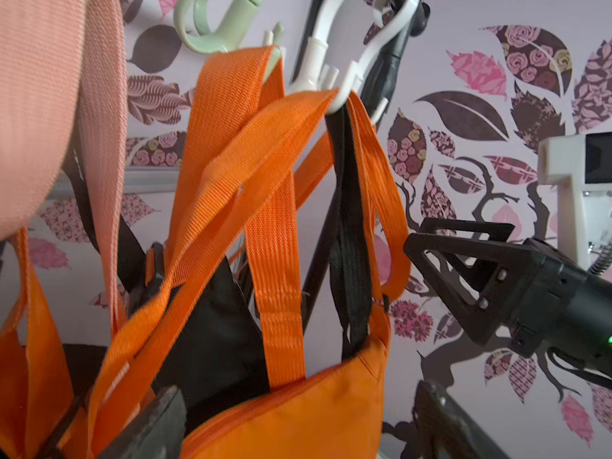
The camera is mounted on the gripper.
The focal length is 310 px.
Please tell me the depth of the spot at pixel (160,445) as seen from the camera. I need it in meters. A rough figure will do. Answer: ~0.08 meters
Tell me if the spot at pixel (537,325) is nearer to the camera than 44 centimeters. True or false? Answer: True
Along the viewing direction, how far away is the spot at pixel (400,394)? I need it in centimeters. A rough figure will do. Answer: ~69 centimeters
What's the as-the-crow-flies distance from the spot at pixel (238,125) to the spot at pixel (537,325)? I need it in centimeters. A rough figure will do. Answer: ~23 centimeters
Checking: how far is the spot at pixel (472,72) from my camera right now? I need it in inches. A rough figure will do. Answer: ~22 inches
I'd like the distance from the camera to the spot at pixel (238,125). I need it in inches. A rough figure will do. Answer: ~7 inches
